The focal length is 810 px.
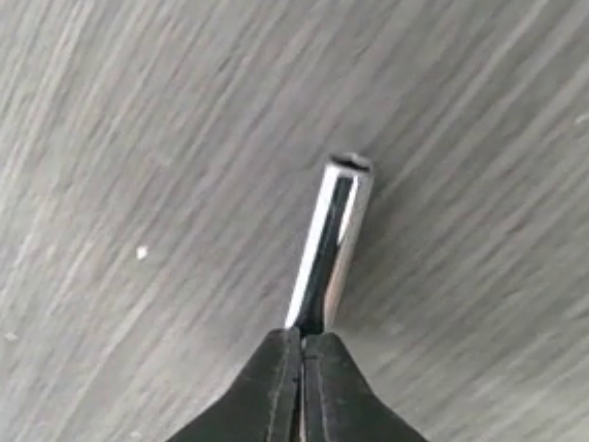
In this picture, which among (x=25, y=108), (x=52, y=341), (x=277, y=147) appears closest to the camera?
(x=277, y=147)

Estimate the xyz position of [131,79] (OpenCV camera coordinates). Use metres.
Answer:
(-0.031, -0.027, 0.159)

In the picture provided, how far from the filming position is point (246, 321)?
16.6 centimetres

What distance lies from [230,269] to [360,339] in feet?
0.10

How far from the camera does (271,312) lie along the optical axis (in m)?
0.16

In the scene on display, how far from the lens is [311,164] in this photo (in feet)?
0.48

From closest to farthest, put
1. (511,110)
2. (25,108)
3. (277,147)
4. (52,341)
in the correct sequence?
(511,110)
(277,147)
(25,108)
(52,341)

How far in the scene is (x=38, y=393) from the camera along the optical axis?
20.6 centimetres

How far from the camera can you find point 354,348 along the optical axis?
156 millimetres

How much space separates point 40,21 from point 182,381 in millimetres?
81

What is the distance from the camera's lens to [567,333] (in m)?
0.14

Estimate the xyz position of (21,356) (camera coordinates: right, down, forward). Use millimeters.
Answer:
(-68, 34, 203)

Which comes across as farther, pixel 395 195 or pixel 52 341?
pixel 52 341

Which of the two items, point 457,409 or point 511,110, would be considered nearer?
point 511,110

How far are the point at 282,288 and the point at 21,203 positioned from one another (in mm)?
67

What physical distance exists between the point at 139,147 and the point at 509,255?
7.5cm

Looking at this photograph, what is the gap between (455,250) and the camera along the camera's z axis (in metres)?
0.14

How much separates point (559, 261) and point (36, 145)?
11.1 cm

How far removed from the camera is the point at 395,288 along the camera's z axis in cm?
14.7

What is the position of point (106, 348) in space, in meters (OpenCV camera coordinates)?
(-0.044, 0.030, 0.188)

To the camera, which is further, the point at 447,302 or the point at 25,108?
the point at 25,108

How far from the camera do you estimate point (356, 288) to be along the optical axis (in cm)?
15.1
